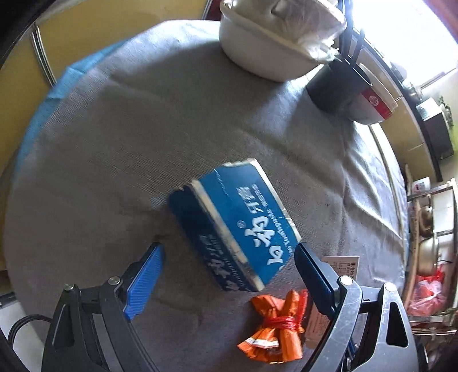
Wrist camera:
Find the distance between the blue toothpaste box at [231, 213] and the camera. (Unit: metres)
Around 0.114 m.
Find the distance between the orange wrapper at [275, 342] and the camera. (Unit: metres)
Around 0.103 m.
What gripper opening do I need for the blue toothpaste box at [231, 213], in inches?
Around 2.9 in.
